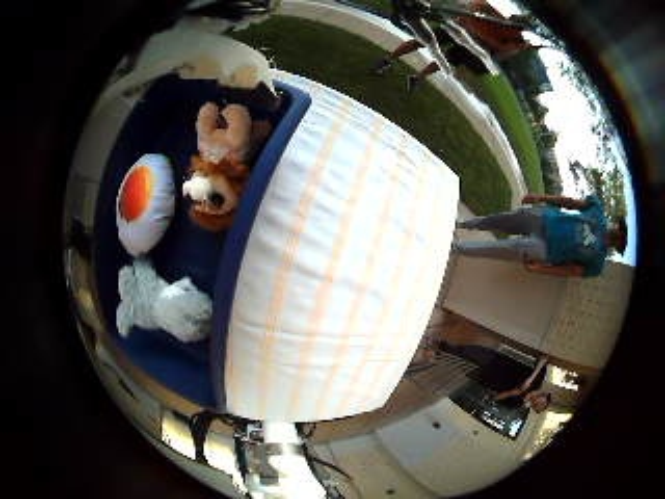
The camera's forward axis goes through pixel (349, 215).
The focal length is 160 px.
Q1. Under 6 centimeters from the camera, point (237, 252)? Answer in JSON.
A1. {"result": false}

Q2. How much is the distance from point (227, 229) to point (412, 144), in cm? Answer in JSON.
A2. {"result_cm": 35.7}

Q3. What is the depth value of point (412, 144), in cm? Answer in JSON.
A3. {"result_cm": 28.4}

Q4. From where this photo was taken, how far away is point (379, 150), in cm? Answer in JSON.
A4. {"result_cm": 25.4}

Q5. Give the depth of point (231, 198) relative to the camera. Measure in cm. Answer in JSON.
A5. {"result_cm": 13.3}

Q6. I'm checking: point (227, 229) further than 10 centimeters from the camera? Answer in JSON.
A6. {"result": true}

